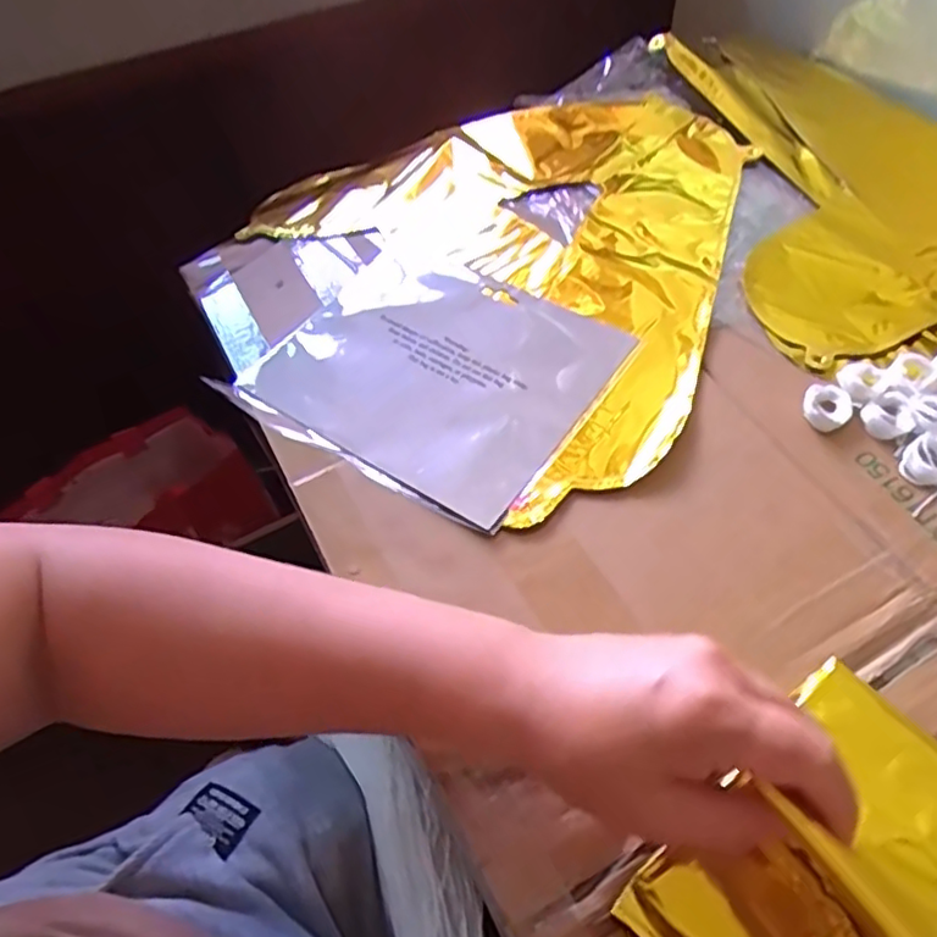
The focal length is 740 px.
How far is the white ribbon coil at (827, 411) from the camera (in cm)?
41.7
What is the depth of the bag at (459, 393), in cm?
45.7
